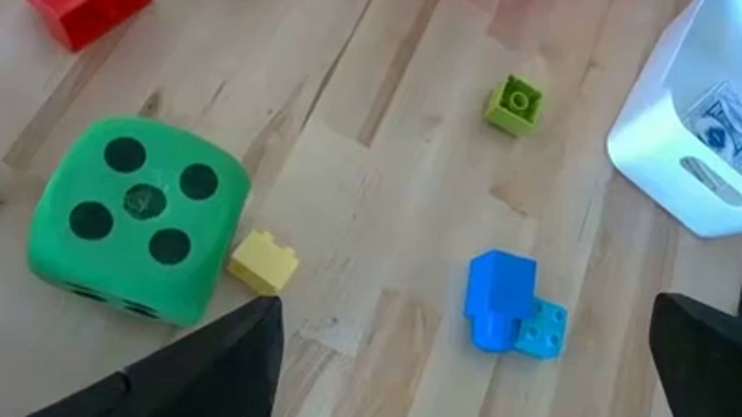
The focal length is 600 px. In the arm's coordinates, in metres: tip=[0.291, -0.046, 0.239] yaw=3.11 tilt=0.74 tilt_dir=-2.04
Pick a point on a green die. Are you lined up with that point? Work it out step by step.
Green die: pixel (140, 208)
Spot straight below the gripper: (274, 377)
Error right in the image ≈ -0.074 m
Error up in the image ≈ 0.066 m
Image right, in the arm's axes = (cos(yaw), sin(yaw)) = (cos(3.11), sin(3.11)) = (-1.000, 0.032)
Image up, in the arm's axes = (-sin(yaw), cos(yaw)) = (-0.032, -1.000)
Move = error right × image right + error up × image up = -0.074 × (-1.000, 0.032) + 0.066 × (-0.032, -1.000) = (0.072, -0.068) m
Target = tip + move = (0.291, -0.046) + (0.072, -0.068) = (0.363, -0.114) m
Length of the move = √(0.072² + (-0.068)²) = 0.099 m
Lined up (within 0.02 m)? 0.099 ≥ 0.02, so no
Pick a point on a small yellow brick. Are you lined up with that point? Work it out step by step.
Small yellow brick: pixel (262, 264)
Spot straight below the gripper: (274, 377)
Error right in the image ≈ -0.015 m
Error up in the image ≈ 0.057 m
Image right, in the arm's axes = (cos(yaw), sin(yaw)) = (cos(3.11), sin(3.11)) = (-1.000, 0.032)
Image up, in the arm's axes = (-sin(yaw), cos(yaw)) = (-0.032, -1.000)
Move = error right × image right + error up × image up = -0.015 × (-1.000, 0.032) + 0.057 × (-0.032, -1.000) = (0.013, -0.057) m
Target = tip + move = (0.291, -0.046) + (0.013, -0.057) = (0.304, -0.103) m
Length of the move = √(0.013² + (-0.057)²) = 0.058 m
Lined up (within 0.02 m)? 0.058 ≥ 0.02, so no
